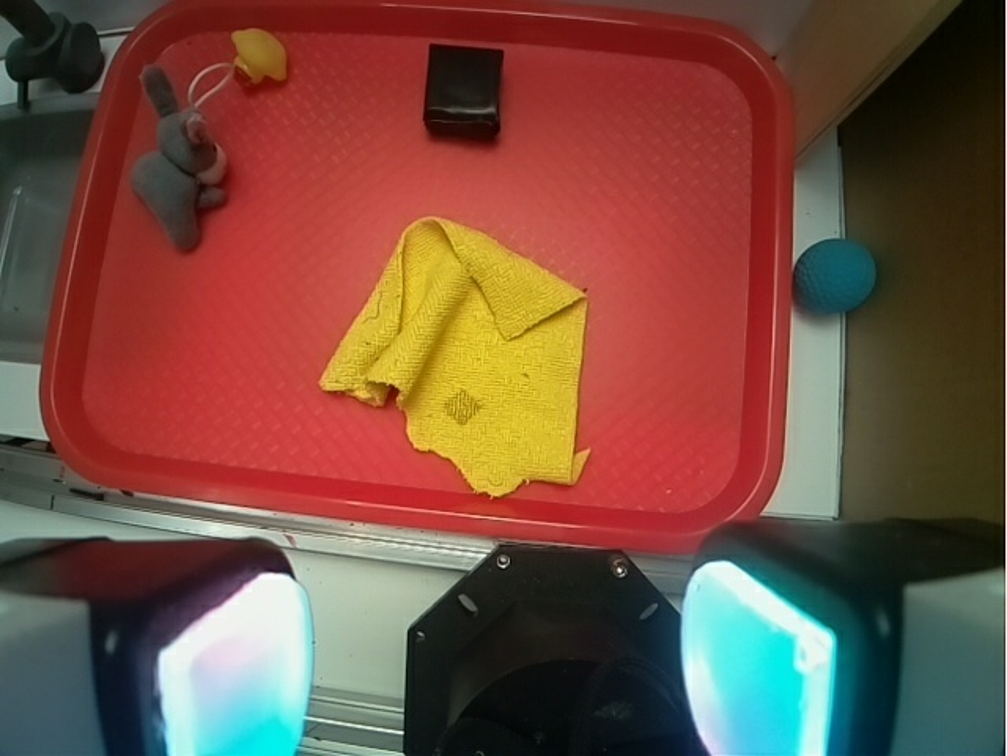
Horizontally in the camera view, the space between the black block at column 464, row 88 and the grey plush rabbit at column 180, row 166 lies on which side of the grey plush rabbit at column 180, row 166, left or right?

Right.

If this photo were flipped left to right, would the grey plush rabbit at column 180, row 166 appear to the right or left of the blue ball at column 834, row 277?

Right.

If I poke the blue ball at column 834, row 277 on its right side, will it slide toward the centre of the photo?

Yes.

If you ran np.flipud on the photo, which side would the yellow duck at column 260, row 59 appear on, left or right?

Left.

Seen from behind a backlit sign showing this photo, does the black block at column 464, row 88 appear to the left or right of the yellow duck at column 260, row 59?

Left.

